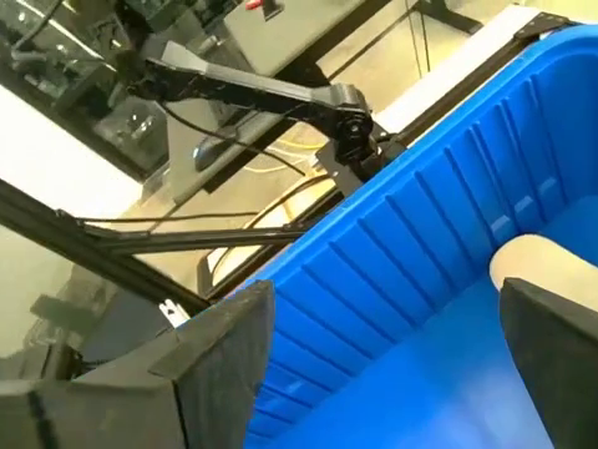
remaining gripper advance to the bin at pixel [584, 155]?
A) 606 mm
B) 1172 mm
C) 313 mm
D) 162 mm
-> C) 313 mm
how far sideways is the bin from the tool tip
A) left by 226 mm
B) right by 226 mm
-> B) right by 226 mm
